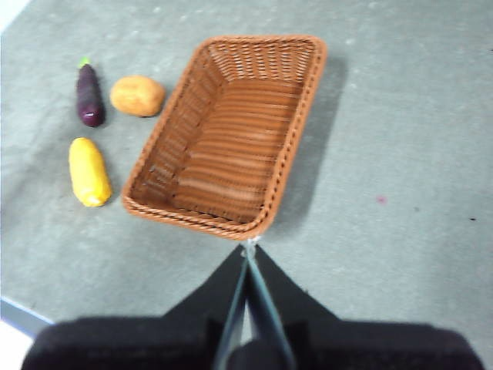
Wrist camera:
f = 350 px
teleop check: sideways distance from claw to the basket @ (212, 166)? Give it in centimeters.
That's 5.4 centimeters left.
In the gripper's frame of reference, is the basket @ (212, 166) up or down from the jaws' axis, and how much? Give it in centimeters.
It's 7.4 centimeters down in the gripper's frame.
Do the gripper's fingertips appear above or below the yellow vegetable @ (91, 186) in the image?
In the image, the gripper's fingertips are below the yellow vegetable @ (91, 186).
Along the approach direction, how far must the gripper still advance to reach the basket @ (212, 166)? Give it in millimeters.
Roughly 340 millimeters ahead of the tips.
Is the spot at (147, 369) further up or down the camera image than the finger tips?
In the camera image, the spot at (147, 369) appears further down.
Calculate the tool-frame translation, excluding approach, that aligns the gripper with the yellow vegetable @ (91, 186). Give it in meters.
It's 0.219 meters left and 0.103 meters down.
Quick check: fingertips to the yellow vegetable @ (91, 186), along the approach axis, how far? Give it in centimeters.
33.7 centimeters from the fingertips.
